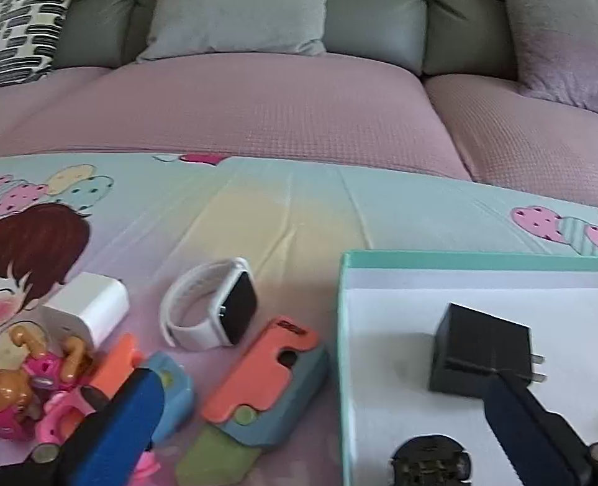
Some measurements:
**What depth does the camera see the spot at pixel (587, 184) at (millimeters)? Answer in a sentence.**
The camera sees the spot at pixel (587, 184) at a depth of 399 mm.

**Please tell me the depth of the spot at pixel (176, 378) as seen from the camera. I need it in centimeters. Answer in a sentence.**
The spot at pixel (176, 378) has a depth from the camera of 18 cm.

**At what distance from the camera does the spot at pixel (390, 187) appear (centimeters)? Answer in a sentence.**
From where the picture was taken, the spot at pixel (390, 187) is about 34 cm away.

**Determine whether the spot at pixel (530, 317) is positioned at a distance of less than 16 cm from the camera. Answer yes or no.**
no

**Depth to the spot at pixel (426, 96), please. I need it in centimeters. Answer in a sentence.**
The spot at pixel (426, 96) is at a depth of 72 cm.

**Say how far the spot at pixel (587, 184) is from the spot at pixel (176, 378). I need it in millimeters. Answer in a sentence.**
Taking depth into account, the spot at pixel (587, 184) and the spot at pixel (176, 378) are 519 mm apart.

